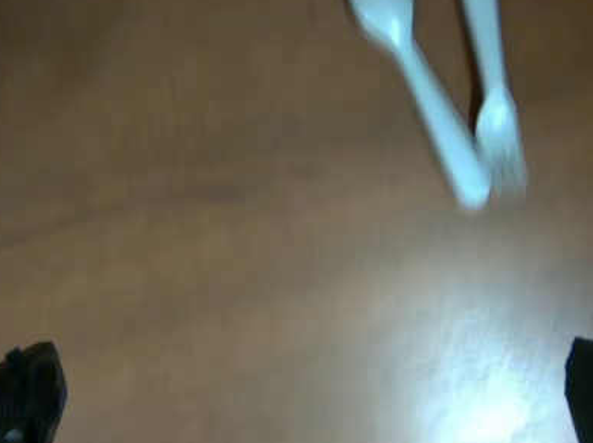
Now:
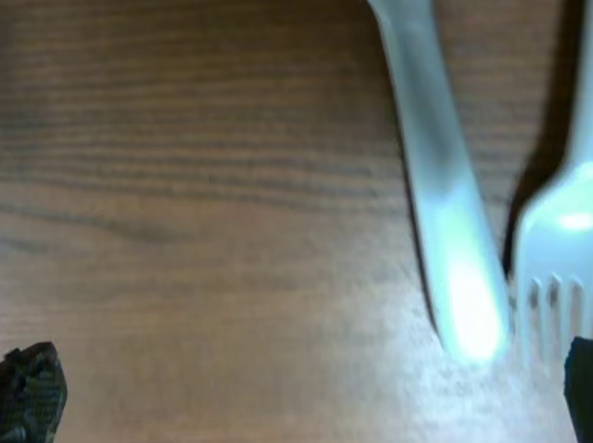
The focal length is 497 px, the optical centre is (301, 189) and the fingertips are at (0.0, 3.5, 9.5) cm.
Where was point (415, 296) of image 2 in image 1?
[437, 180]
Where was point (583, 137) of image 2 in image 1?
[488, 75]
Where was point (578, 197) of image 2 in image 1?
[496, 104]
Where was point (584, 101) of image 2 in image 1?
[481, 59]
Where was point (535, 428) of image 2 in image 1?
[516, 240]
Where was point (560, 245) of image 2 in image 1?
[496, 131]
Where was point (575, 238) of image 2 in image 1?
[501, 125]
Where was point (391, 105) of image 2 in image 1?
[404, 87]
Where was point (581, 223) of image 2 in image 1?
[502, 117]
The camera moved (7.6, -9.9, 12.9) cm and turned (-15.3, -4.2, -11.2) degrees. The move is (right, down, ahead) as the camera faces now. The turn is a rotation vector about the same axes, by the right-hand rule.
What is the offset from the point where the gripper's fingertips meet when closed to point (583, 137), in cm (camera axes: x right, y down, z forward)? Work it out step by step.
Match in image 1: (488, 75)
Lens distortion: small
With the camera's turn undone = (488, 75) rotated by (15.3, 4.2, 11.2) degrees = (587, -34)
Parallax in y = -34 - 137 = -171 px
Pixels from centre = -34 - 189 = -223 px
Depth = (focal length * move down - pixels from centre * move ahead) / parallax = (497 * (-9.9) - (-223) * 12.9) / (-171) = (-4920.3 - (-2876.7)) / (-171) = -2043.6 / (-171) = 12.0 cm
Right of the camera = (x - centre x) * depth / focal length = (583 - 301) * 12.0 / 497 = 6.8 cm
Down from the camera = (y - centre y) * depth / focal length = (137 - 189) * 12.0 / 497 = -1.3 cm
From the fingertips = (right, down, depth) - fingertips = (6.8, -1.3, 12.0) - (0.0, 3.5, 9.5) = (6.8, -4.8, 2.5) cm
Between the fingers? no
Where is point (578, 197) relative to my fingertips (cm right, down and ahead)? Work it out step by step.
Match in image 1: (496, 104)
Lens distortion: small
With the camera's turn undone = (496, 104) rotated by (15.3, 4.2, 11.2) degrees = (585, 2)
Parallax in y = 2 - 197 = -195 px
Pixels from centre = 2 - 189 = -187 px
Depth = (focal length * move down - pixels from centre * move ahead) / parallax = (497 * (-9.9) - (-187) * 12.9) / (-195) = (-4920.3 - (-2412.3)) / (-195) = -2508 / (-195) = 12.9 cm
Right of the camera = (x - centre x) * depth / focal length = (578 - 301) * 12.9 / 497 = 7.2 cm
Down from the camera = (y - centre y) * depth / focal length = (197 - 189) * 12.9 / 497 = 0.2 cm
From the fingertips = (right, down, depth) - fingertips = (7.2, 0.2, 12.9) - (0.0, 3.5, 9.5) = (7.2, -3.3, 3.4) cm
Between the fingers? no
